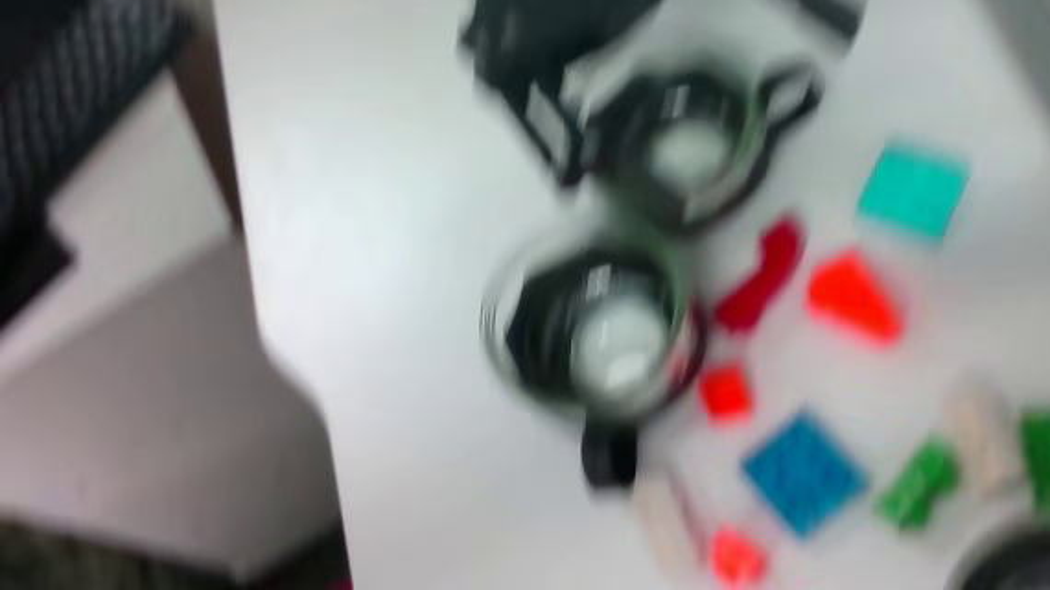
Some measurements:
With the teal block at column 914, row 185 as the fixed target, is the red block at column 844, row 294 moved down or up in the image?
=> Up
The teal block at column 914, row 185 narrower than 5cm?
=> Yes
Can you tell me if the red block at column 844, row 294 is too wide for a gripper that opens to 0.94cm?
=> Yes
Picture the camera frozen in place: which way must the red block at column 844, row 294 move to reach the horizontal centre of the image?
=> Left
